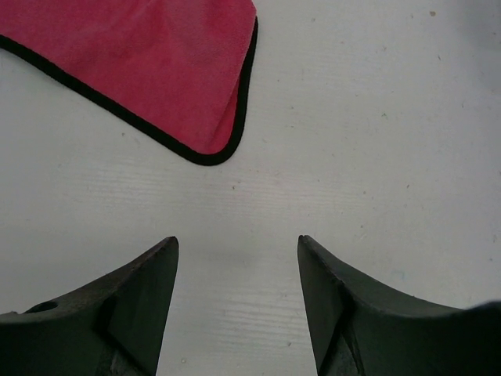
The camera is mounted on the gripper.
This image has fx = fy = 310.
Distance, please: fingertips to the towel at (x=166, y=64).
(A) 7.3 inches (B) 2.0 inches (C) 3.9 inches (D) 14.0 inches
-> A
